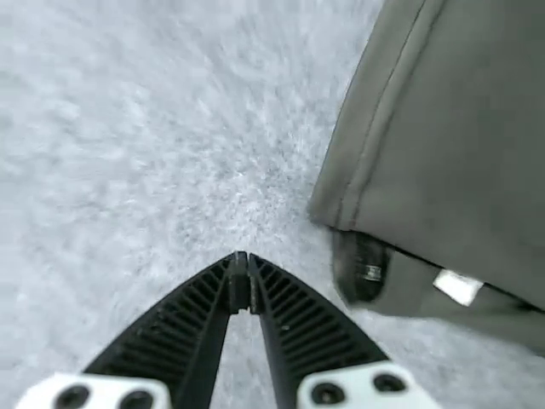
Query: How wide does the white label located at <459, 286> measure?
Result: It measures about 1 centimetre.
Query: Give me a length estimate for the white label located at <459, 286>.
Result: Looks like 2 centimetres.
